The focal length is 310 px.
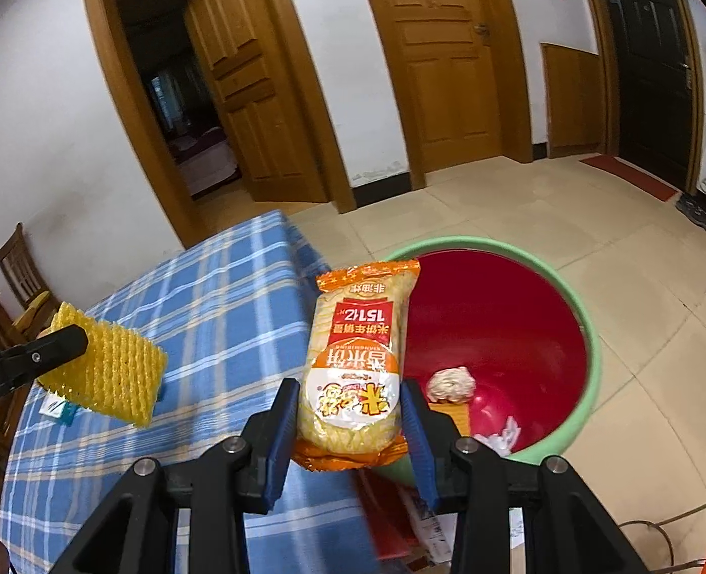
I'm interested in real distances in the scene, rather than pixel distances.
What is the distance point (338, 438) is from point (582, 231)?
1.51 metres

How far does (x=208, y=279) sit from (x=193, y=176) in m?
3.26

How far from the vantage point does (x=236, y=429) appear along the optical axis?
0.623 ft

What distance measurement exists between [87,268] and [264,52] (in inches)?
64.07

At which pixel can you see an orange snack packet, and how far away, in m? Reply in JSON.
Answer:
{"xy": [358, 357], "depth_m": 0.117}

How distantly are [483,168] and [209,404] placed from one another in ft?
6.90

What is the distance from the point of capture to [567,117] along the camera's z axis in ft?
5.40

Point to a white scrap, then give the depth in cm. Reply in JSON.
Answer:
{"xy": [502, 440], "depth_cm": 33.6}

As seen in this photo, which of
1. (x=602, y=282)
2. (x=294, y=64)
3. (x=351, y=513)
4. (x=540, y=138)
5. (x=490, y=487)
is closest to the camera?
(x=490, y=487)

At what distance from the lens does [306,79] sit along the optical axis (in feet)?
4.09

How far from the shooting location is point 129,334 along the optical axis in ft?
0.54

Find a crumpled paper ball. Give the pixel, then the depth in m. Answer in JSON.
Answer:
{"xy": [450, 384], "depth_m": 0.408}

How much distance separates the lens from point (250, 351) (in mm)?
246

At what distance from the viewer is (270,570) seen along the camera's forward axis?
0.363 feet

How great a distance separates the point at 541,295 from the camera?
0.885 ft

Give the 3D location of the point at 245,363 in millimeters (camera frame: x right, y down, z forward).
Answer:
(-88, 62, 237)

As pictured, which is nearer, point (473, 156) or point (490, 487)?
point (490, 487)

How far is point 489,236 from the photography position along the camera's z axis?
4.101 ft

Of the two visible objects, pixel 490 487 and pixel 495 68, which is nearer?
pixel 490 487

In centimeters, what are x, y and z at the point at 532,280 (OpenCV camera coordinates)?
(18.0, -0.9, 27.5)
